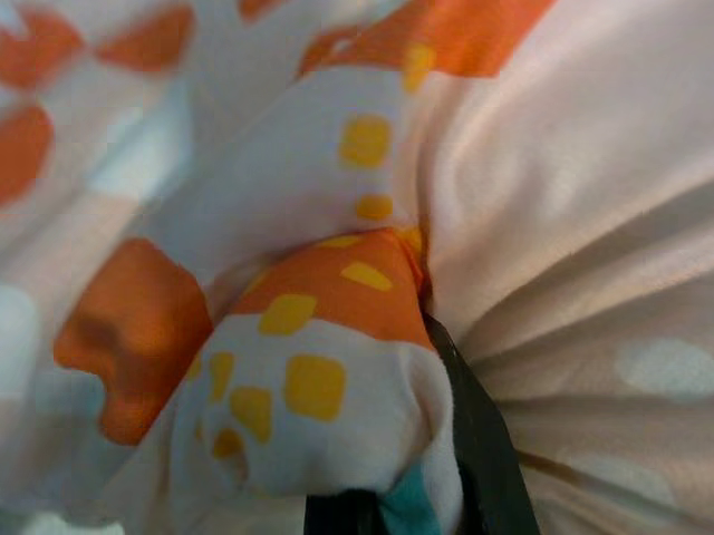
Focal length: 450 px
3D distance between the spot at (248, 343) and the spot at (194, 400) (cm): 1.4
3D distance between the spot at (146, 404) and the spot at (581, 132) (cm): 9.4
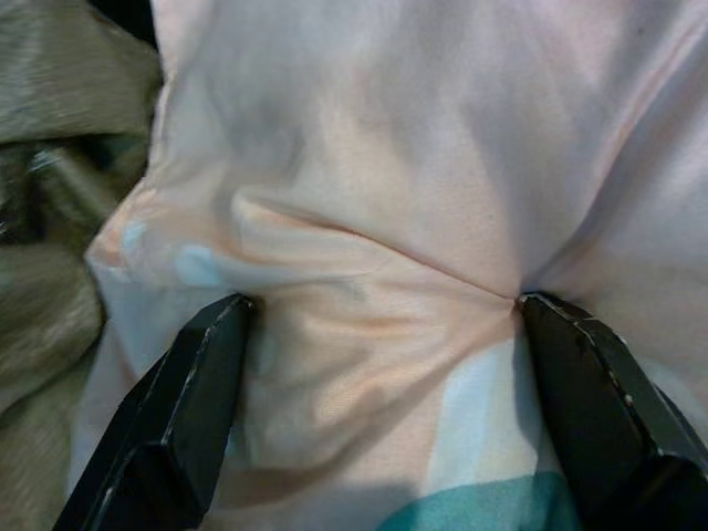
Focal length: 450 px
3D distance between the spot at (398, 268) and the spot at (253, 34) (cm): 6.2
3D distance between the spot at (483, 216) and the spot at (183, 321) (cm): 7.0
